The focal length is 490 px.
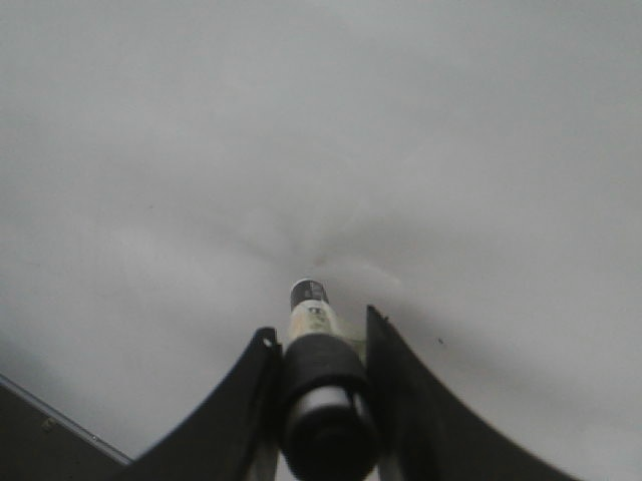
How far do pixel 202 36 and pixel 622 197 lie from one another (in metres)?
0.173

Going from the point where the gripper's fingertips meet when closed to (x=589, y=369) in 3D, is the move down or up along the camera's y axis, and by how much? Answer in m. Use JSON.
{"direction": "down", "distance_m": 0.027}

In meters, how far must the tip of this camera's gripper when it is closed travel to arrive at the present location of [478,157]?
0.108

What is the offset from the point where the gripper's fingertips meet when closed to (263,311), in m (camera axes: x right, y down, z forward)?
(-0.034, 0.014, 0.161)

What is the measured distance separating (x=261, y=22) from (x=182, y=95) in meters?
0.055

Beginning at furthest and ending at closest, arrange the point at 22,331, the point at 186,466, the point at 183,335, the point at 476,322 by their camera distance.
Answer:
the point at 22,331 → the point at 183,335 → the point at 476,322 → the point at 186,466

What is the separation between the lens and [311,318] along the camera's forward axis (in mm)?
150

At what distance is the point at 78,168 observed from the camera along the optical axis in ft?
0.924

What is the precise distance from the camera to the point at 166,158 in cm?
25.1

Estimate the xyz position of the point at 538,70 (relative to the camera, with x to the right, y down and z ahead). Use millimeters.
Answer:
(73, -53, 166)

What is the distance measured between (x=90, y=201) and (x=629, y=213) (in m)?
0.270

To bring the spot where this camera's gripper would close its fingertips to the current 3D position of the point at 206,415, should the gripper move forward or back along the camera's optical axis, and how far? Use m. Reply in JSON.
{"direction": "back", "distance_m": 0.039}

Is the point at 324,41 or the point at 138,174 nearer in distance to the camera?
the point at 324,41

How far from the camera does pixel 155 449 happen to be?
0.229ft

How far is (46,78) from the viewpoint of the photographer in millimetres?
257

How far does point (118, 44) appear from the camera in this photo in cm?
22.8

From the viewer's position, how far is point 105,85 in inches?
9.57

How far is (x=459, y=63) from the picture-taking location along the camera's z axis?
174 mm

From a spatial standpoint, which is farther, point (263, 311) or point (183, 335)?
point (183, 335)

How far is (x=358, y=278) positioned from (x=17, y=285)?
0.940 feet

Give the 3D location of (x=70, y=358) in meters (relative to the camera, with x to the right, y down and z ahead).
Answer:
(-0.200, 0.105, 0.404)

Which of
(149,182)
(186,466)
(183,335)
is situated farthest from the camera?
(183,335)

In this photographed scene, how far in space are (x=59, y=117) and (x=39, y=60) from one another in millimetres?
30

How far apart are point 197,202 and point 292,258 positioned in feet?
0.191

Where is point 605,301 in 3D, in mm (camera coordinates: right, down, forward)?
(111, 28, 192)

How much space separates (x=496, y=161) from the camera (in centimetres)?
18.5

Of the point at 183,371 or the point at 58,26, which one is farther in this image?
the point at 183,371
